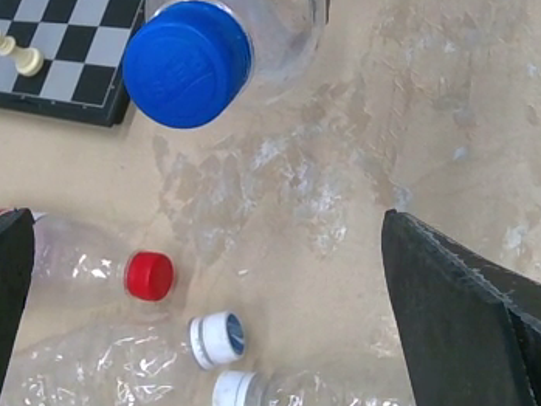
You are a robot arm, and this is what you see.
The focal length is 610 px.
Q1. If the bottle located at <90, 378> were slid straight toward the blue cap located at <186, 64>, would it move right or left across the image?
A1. right

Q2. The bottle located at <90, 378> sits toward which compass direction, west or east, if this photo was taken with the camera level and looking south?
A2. east

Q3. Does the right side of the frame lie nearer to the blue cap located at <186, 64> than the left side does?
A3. no

